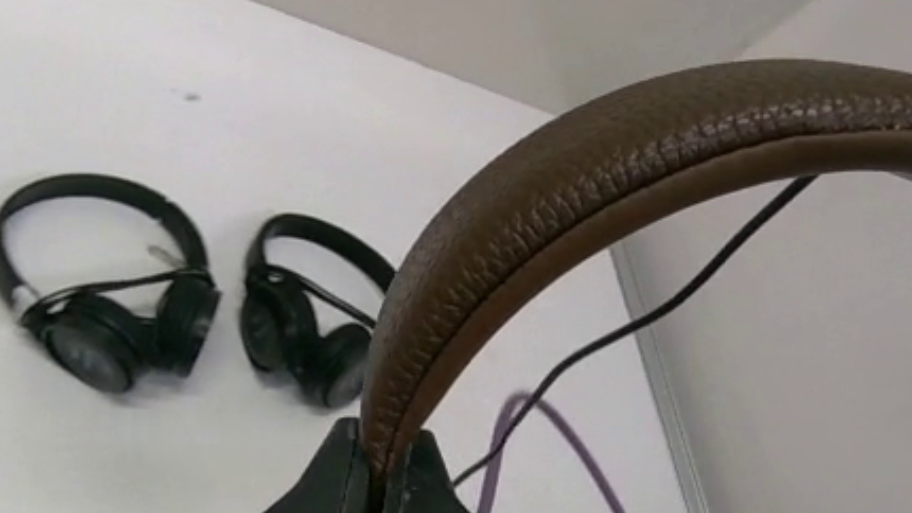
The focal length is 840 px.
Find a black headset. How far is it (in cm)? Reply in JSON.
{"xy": [96, 340], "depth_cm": 51.2}
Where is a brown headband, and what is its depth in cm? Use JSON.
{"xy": [662, 145], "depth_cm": 10.7}
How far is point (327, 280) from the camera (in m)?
0.72
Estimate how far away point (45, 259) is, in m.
0.57
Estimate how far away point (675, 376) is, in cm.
102.1
